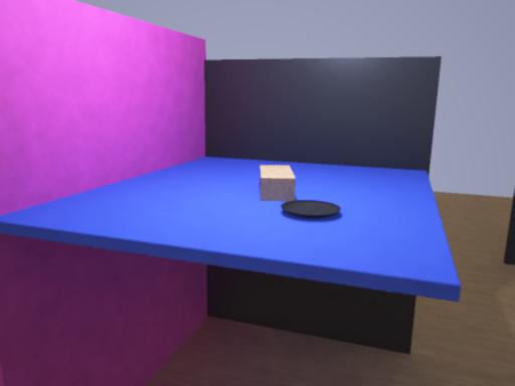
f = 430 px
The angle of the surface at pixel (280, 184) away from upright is 0 degrees.
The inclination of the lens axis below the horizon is 13 degrees.
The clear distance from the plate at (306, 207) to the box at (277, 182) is 5.2 cm.
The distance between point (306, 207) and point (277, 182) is 12.2 cm.
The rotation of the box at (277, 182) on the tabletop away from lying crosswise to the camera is 90 degrees.
